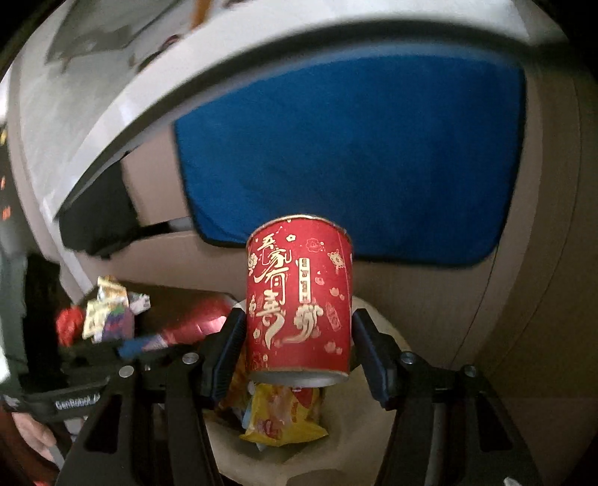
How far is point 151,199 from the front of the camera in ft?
0.992

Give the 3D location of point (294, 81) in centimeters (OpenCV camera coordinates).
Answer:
(-0.3, -15.1, 16.2)

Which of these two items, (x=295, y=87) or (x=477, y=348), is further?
(x=477, y=348)

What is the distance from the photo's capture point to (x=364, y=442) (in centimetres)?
12.0

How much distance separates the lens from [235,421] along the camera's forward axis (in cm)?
18.1

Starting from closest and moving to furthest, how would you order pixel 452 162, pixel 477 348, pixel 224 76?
pixel 452 162
pixel 224 76
pixel 477 348

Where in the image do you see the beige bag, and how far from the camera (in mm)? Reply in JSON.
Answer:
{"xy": [356, 430], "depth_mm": 132}

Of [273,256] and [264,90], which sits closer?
[273,256]

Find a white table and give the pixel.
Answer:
(93, 93)

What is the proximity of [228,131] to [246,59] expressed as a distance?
3.11 inches

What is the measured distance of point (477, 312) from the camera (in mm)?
247

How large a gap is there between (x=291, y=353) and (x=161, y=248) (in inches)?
14.55

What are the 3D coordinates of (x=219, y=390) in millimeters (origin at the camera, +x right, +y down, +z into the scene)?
(-29, 51, 71)

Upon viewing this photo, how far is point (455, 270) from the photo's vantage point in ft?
0.733

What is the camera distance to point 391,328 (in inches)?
7.57

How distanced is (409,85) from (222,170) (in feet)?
0.668

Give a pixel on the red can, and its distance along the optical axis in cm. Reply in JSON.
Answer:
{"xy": [299, 283], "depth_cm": 10.4}

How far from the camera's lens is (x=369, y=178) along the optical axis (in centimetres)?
19.3

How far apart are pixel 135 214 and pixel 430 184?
16.65 inches

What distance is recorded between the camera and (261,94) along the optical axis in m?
0.175
